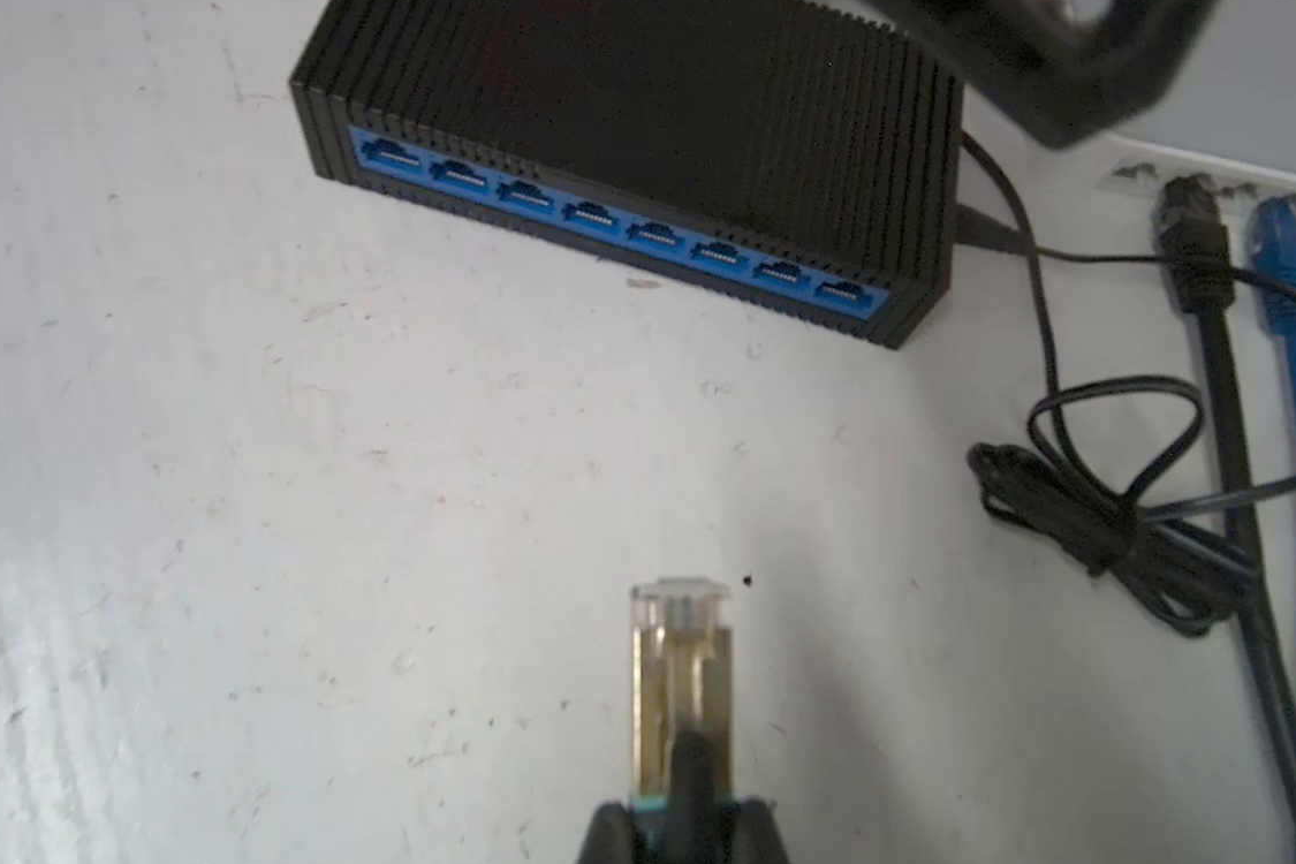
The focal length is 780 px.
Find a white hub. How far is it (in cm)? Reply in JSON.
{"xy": [1258, 76], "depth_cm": 21.6}
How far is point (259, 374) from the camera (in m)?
0.158
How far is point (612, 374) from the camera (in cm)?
17.2
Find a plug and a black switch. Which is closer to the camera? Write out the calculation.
Plug: at (682, 675), depth ≈ 8.9 cm
Black switch: at (630, 76), depth ≈ 16.8 cm
Comparison: 8.9 < 16.8
Answer: plug
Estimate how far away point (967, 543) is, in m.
0.174
